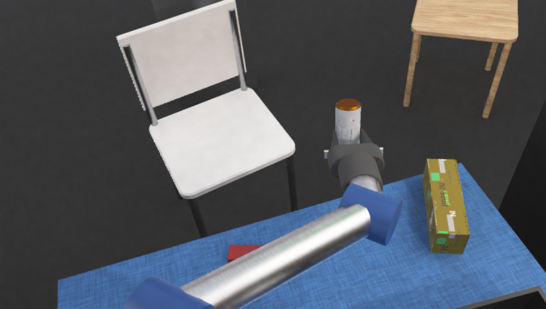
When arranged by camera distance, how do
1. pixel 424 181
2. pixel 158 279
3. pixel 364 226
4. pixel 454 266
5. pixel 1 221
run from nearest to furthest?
pixel 158 279 → pixel 364 226 → pixel 454 266 → pixel 424 181 → pixel 1 221

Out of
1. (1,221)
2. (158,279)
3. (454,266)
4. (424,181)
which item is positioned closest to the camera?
(158,279)

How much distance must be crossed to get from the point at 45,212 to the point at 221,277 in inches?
72.54

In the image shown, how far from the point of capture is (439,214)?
1004 millimetres

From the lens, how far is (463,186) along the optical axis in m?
1.139

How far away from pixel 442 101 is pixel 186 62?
138.6 cm

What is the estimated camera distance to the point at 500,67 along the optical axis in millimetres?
2150

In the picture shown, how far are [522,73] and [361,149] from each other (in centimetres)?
203.5

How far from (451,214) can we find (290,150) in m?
0.783

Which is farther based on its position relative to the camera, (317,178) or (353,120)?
(317,178)

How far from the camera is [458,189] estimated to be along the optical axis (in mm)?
1042

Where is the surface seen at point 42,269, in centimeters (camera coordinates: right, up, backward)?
(-95.1, -47.3, -200.1)

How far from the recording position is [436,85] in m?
2.565

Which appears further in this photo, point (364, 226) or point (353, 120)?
point (353, 120)

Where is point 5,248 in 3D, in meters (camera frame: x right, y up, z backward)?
(-1.151, -0.403, -2.089)

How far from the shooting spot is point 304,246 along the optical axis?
70.7 centimetres

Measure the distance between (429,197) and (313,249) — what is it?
1.475 feet

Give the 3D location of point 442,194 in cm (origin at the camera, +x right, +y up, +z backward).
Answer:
(36.2, -8.5, -103.8)

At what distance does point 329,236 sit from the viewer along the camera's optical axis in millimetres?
732

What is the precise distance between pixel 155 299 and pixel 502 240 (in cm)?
77.1

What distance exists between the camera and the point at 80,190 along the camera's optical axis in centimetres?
227.8

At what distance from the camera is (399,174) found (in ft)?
7.144
